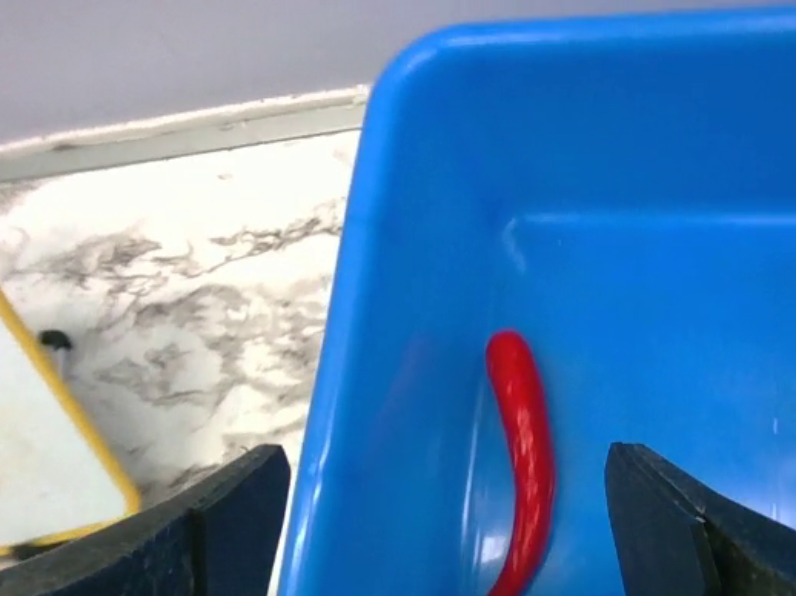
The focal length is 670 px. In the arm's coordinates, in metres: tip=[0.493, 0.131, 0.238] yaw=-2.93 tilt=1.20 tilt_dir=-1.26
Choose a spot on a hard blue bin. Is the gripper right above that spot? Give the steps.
Hard blue bin: pixel (773, 206)
Spot straight below the gripper: (556, 530)
Gap right in the image ≈ 0.127 m
Gap up in the image ≈ 0.169 m
Image right, in the arm's axes = (cos(yaw), sin(yaw)) = (cos(-2.93), sin(-2.93)) = (-0.978, -0.210)
Image up, in the arm's axes = (-sin(yaw), cos(yaw)) = (0.210, -0.978)
Move = gap right * image right + gap up * image up = 0.127 * (-0.978, -0.210) + 0.169 * (0.210, -0.978) = (-0.089, -0.192) m
Target = tip + move = (0.493, 0.131) + (-0.089, -0.192) = (0.404, -0.061) m
Distance to move = sqrt((-0.089)^2 + (-0.192)^2) = 0.212 m
Lined up (within 0.02 m)? 0.212 >= 0.02, so no
